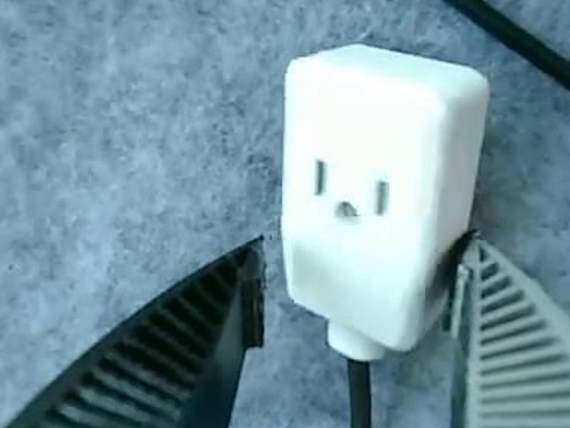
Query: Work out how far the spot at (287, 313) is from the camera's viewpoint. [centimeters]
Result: 15.3 cm
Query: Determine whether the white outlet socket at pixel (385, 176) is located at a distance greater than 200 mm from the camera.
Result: no
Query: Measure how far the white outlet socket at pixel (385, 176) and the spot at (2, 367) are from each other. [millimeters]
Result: 118 mm
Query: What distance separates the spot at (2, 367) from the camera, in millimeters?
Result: 174 mm
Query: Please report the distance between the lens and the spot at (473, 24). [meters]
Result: 0.128 m
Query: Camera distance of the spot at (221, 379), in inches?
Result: 4.3 in
